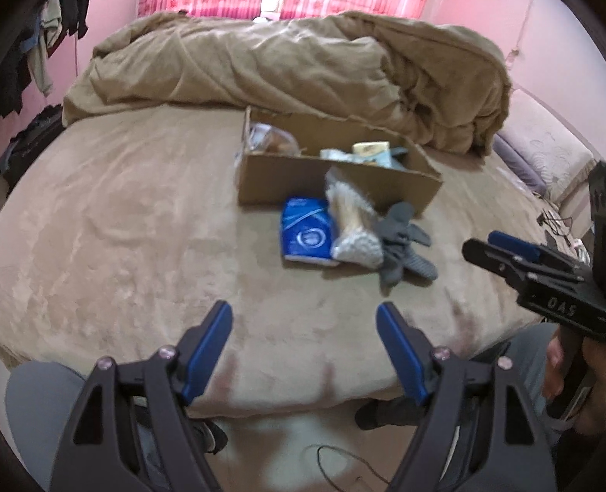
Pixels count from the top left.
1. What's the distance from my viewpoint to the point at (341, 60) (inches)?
14.0in or so.
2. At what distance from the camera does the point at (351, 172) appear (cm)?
It's roughly 23.1cm from the lens.
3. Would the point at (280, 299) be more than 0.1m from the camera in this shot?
Yes
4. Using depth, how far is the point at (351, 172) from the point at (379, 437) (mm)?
About 722mm, straight-line.
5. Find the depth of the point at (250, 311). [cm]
It's roughly 19.1cm from the lens.
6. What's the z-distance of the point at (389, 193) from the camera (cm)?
Maybe 26.8cm.
